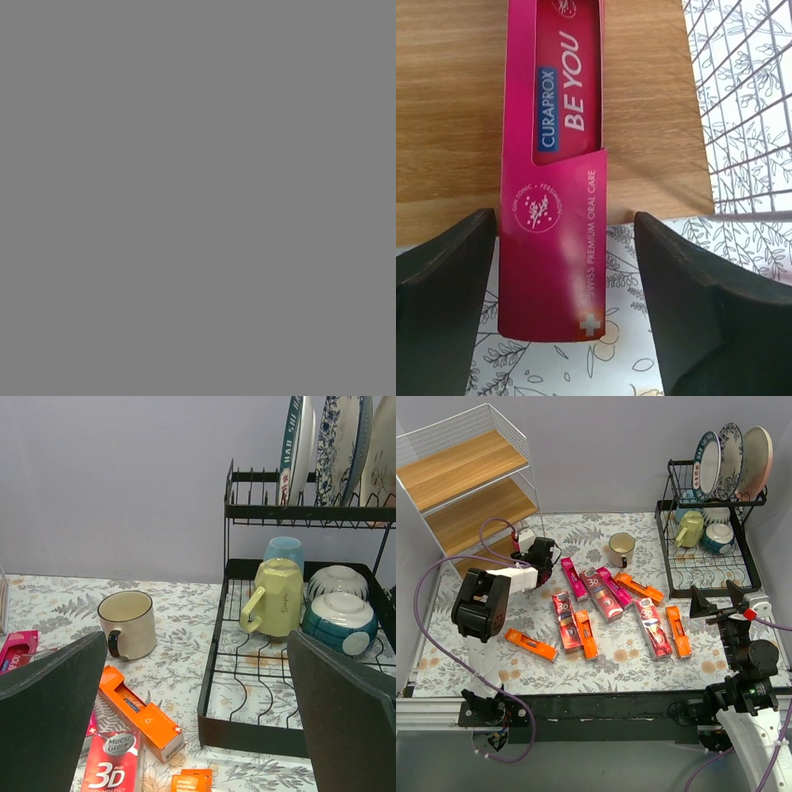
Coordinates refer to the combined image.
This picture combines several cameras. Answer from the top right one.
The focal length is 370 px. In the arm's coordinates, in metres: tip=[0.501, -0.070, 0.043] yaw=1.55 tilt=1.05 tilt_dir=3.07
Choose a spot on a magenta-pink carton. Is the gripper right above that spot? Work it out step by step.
Magenta-pink carton: at (553, 135)
Where the gripper would land: (563, 219)
Gap right in the image ≈ -0.006 m
Gap up in the image ≈ 0.030 m
Image right, in the arm's axes = (cos(yaw), sin(yaw)) = (cos(1.55), sin(1.55)) = (0.021, 1.000)
Image up, in the arm's axes = (-sin(yaw), cos(yaw)) = (-1.000, 0.021)
Move = gap right · image right + gap up · image up = -0.006 · (0.021, 1.000) + 0.030 · (-1.000, 0.021) = (-0.030, -0.005) m
New position = tip + move = (0.501, -0.070) + (-0.030, -0.005) = (0.471, -0.075) m
Distance to move = √((-0.030)² + (-0.005)²) = 0.030 m
Lined up (within 0.02 m)? 0.030 ≥ 0.02, so no
